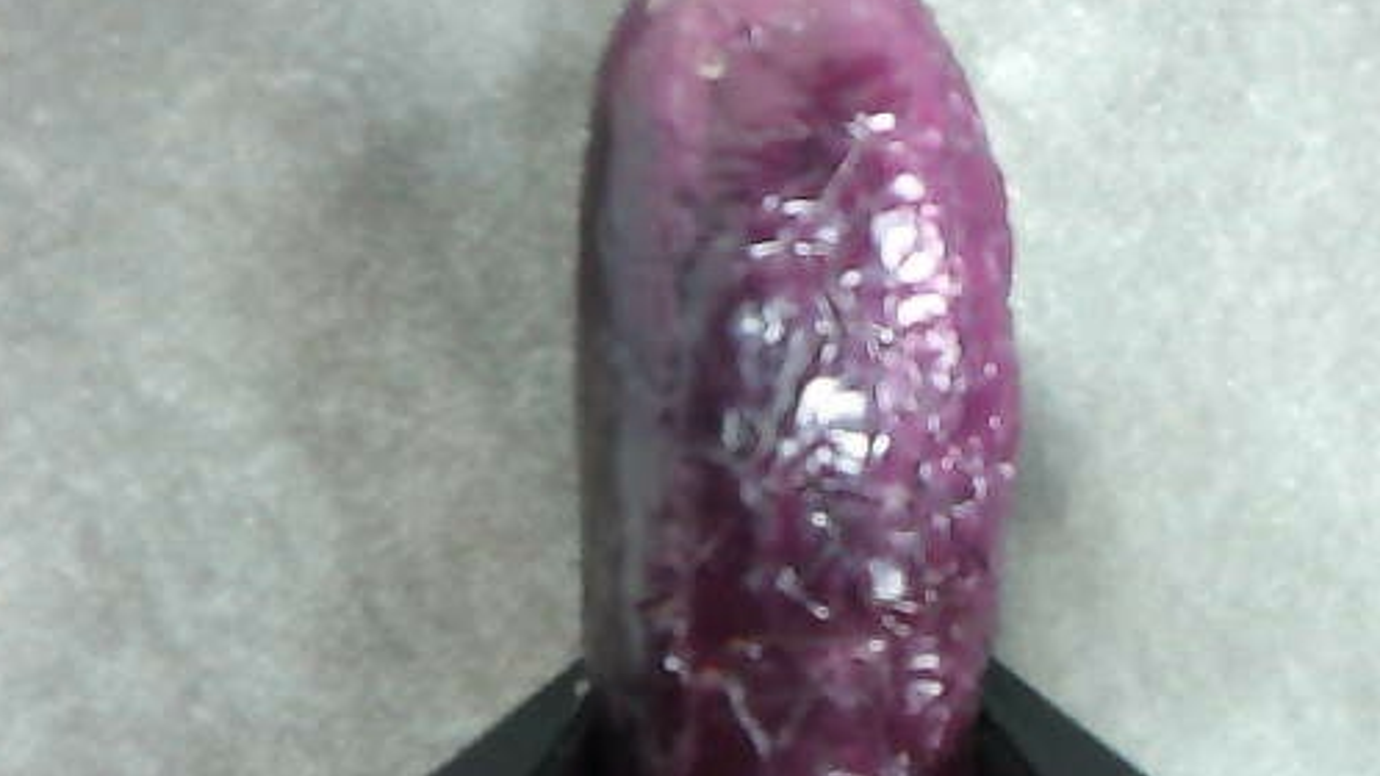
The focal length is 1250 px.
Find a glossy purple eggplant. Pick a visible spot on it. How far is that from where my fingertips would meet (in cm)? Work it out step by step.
Where the fingertips would meet: pixel (782, 685), depth: about 13.3 cm
Glossy purple eggplant: pixel (796, 358), depth: about 9.6 cm
Forward = object depth - fingertip depth = 9.6 - 13.3 = -3.7 cm
Right of the fingertips: about 0.1 cm
Down from the fingertips: about -3.2 cm
Straight-line distance = sqrt(forward^2 + right^2 + down^2) = sqrt((-3.7)^2 + 0.1^2 + (-3.2)^2) = 4.9 cm
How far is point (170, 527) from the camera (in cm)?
14.7
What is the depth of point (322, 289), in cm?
14.9
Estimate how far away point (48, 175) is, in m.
0.151
